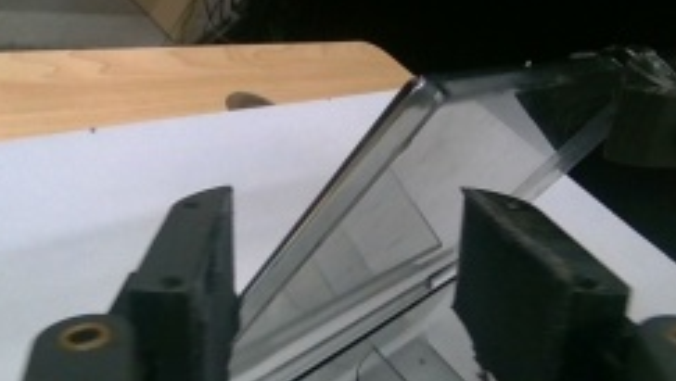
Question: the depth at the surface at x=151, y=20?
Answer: 1.87 m

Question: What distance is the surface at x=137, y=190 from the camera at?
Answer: 0.29 m

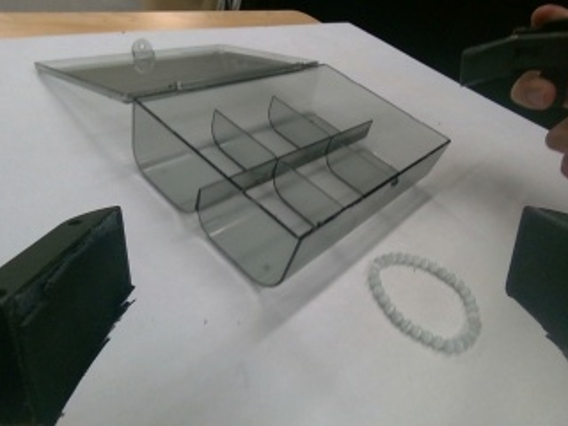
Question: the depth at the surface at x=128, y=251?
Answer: 0.19 m

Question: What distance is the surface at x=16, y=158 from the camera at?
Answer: 0.21 m

